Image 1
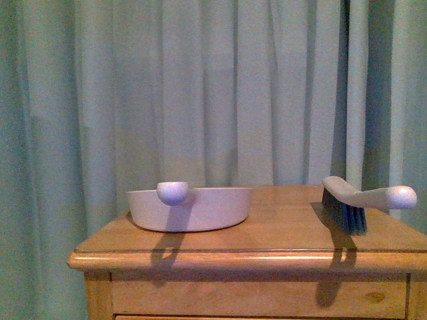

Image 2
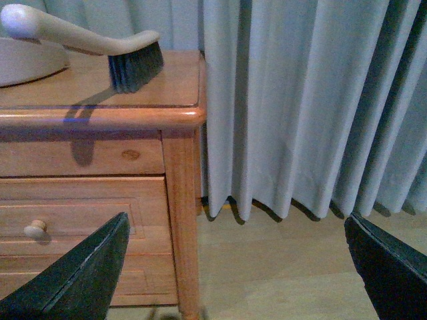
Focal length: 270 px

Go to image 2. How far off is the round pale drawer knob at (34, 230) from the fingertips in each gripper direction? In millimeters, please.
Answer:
268 left; 204 down; 204 forward
